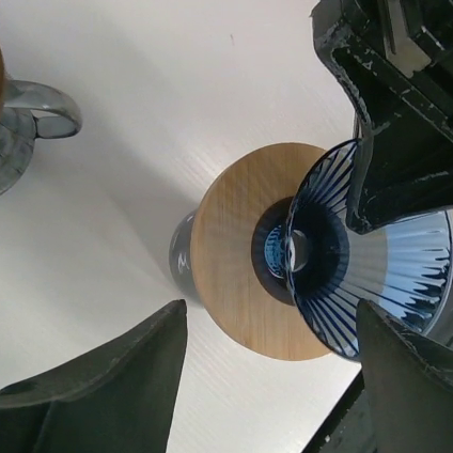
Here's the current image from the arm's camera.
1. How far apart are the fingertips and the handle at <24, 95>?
I'd put it at 18.5 cm.
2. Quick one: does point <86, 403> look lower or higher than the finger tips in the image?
In the image, point <86, 403> appears lower than the finger tips.
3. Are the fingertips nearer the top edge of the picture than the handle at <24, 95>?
No.
